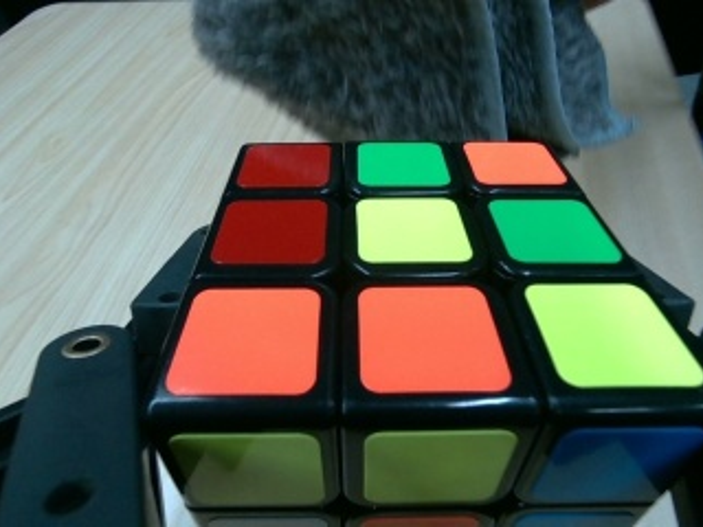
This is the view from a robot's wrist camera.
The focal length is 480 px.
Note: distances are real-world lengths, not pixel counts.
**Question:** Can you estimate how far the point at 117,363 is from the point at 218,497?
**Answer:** About 2.4 cm

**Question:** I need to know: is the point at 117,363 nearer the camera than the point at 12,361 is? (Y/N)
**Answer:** Y

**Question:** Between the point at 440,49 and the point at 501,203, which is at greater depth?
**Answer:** The point at 440,49

